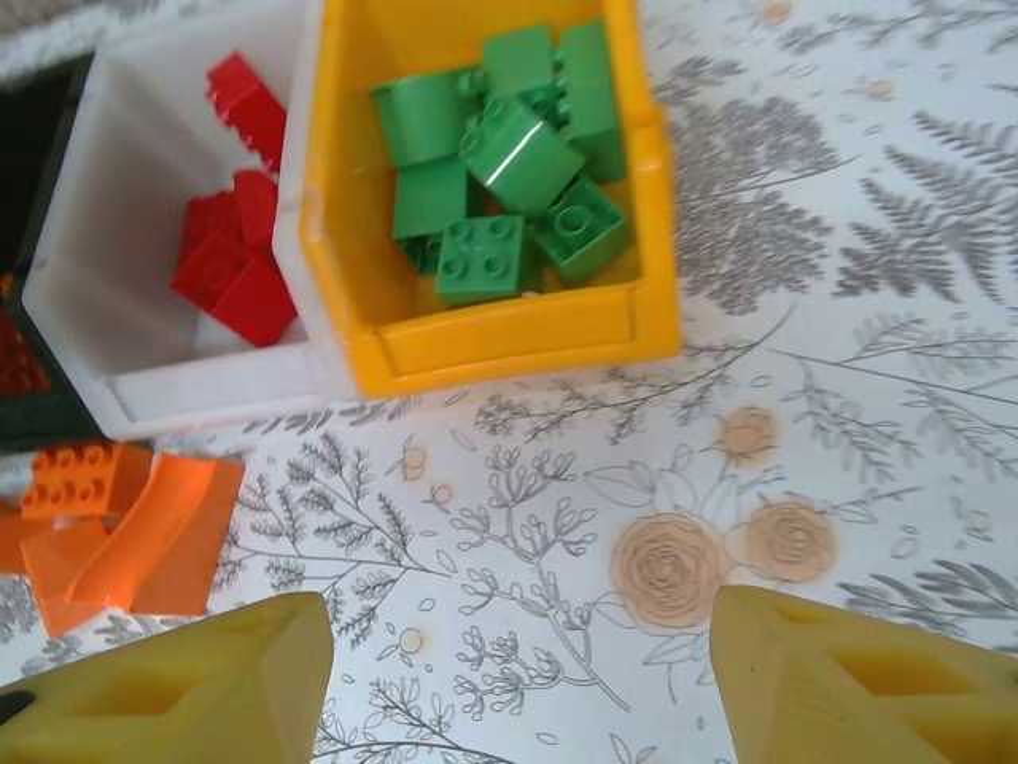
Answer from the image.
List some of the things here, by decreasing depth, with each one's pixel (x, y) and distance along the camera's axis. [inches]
1. red toy block: [215, 212], 11.9 in
2. white plastic bin: [147, 140], 11.6 in
3. red toy block: [255, 194], 11.2 in
4. orange toy block: [15, 530], 10.9 in
5. green toy block: [520, 64], 10.7 in
6. orange toy block: [102, 479], 10.7 in
7. green toy block: [423, 252], 10.7 in
8. red toy block: [247, 292], 10.6 in
9. red toy block: [237, 94], 10.6 in
10. black plastic bin: [40, 406], 10.3 in
11. orange toy block: [53, 561], 10.2 in
12. green toy block: [431, 196], 10.1 in
13. green toy block: [587, 105], 10.0 in
14. green toy block: [423, 118], 9.7 in
15. green toy block: [582, 231], 9.6 in
16. green toy block: [519, 158], 9.4 in
17. orange toy block: [163, 557], 9.3 in
18. green toy block: [482, 260], 9.0 in
19. yellow plastic bin: [396, 336], 8.8 in

